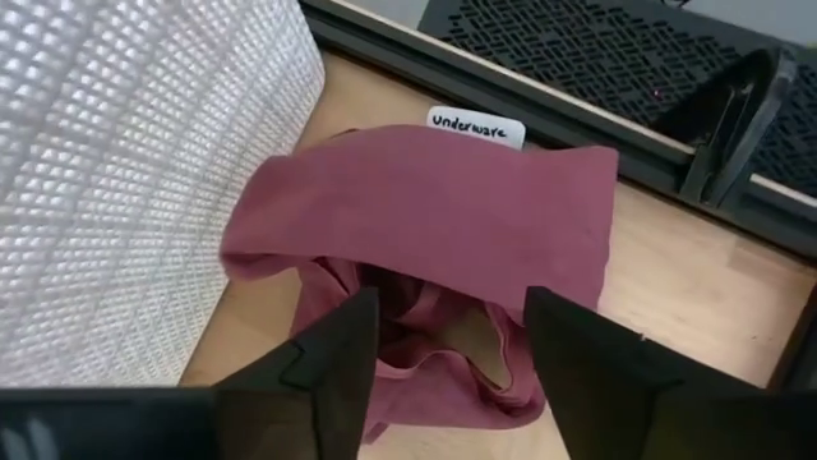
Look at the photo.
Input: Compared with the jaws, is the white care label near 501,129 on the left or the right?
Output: That's right.
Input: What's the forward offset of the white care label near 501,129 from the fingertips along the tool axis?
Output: 0.130 m in the pointing direction.
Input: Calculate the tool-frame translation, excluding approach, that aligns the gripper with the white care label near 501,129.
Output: You'd move 0.038 m right and 0.030 m up.
